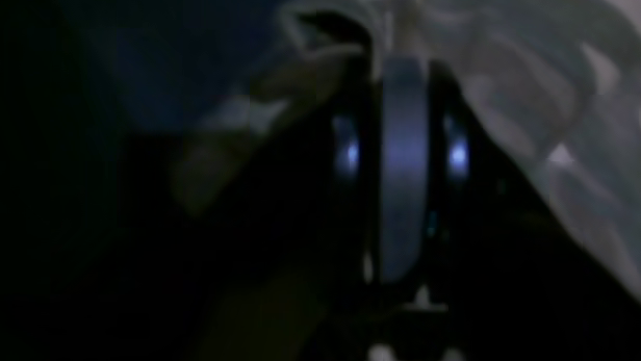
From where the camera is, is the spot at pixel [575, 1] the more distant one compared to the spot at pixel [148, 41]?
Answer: No.
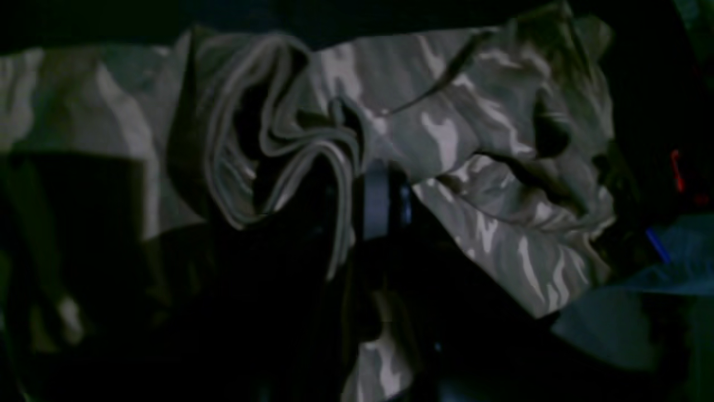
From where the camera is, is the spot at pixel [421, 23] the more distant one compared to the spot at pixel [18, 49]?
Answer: Yes.
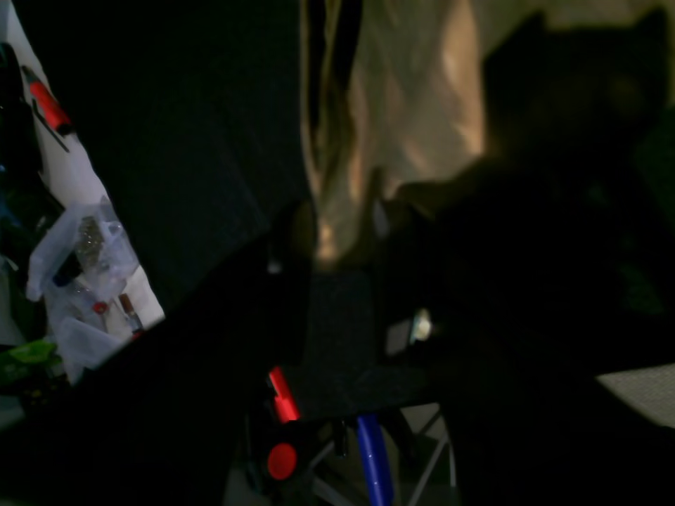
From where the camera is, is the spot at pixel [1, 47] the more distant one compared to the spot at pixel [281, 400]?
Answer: Yes.
